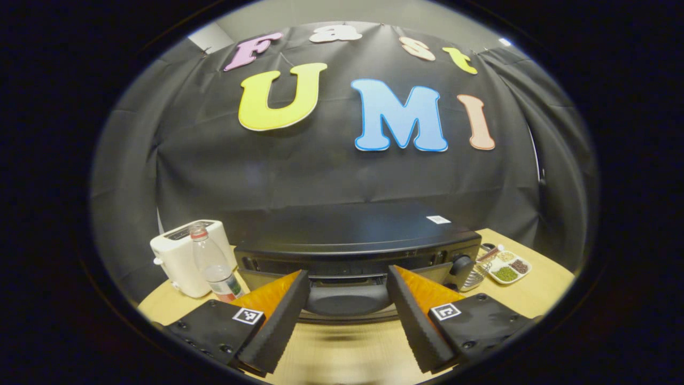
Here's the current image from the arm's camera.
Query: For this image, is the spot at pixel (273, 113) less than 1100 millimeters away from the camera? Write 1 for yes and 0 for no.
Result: 1
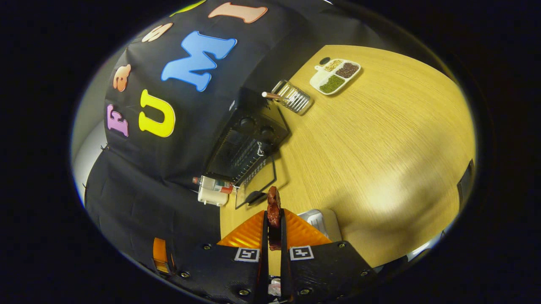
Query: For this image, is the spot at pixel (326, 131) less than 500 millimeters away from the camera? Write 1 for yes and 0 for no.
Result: 1
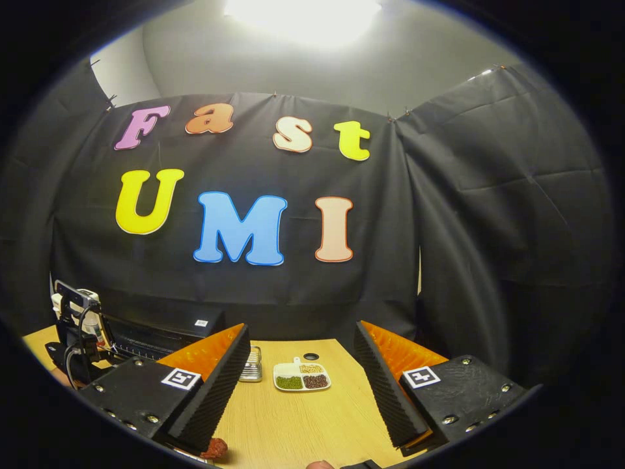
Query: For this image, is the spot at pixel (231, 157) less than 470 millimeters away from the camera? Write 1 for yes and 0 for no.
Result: 0
